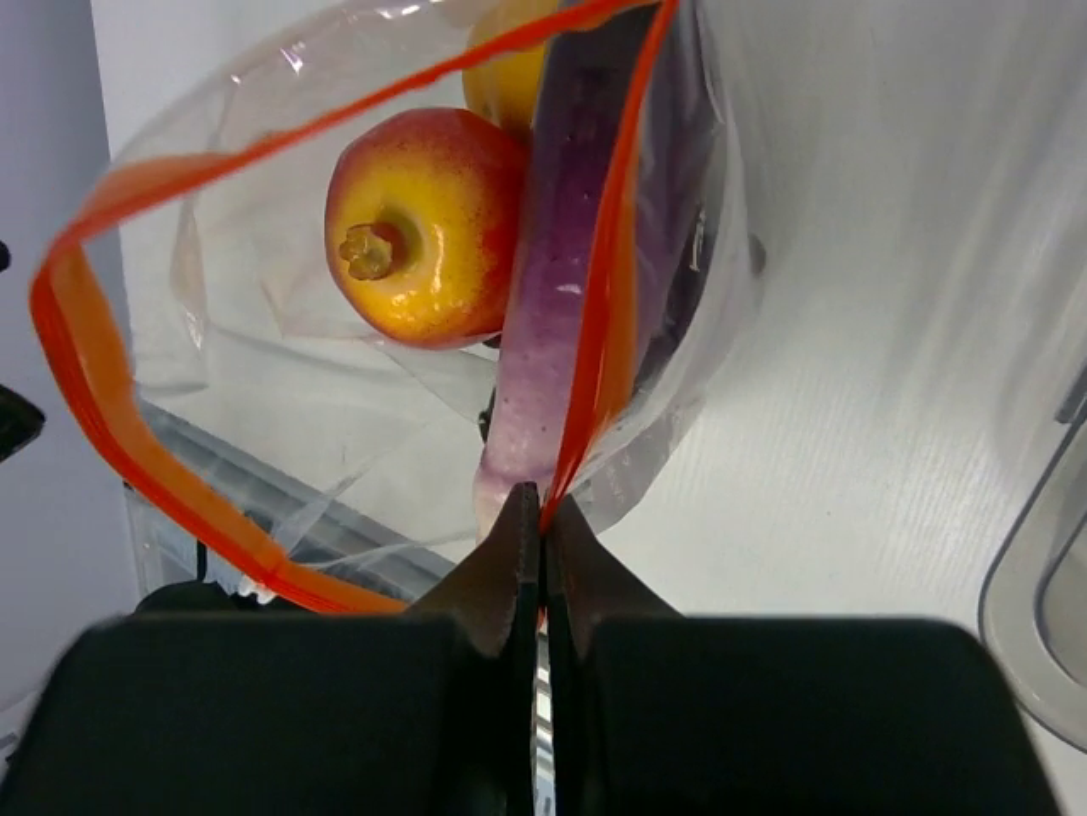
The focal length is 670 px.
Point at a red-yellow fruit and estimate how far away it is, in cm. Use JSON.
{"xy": [425, 191], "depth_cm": 18.4}
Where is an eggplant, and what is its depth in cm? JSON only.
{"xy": [590, 63], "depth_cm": 16.0}
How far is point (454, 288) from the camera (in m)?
0.190
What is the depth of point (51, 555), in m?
0.648
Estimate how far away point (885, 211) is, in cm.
25.5
